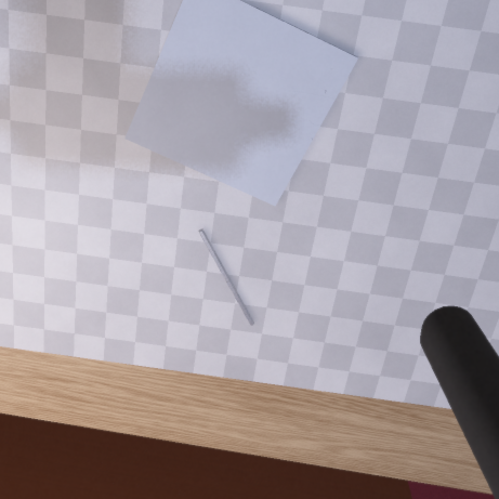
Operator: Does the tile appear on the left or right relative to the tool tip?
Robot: right
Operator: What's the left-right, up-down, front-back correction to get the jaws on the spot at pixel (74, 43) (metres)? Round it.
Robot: 0.08 left, 0.03 up and 0.24 forward
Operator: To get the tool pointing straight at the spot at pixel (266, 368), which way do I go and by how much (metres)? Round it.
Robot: 0.04 right and 0.19 down
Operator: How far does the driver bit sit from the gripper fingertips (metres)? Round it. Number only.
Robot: 0.26
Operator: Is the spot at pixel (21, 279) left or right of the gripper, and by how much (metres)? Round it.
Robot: 0.13 left
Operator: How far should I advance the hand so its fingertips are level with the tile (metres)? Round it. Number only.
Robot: 0.23
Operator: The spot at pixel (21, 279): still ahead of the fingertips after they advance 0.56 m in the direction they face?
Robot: no
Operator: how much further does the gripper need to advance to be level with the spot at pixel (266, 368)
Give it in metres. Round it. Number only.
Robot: 0.24
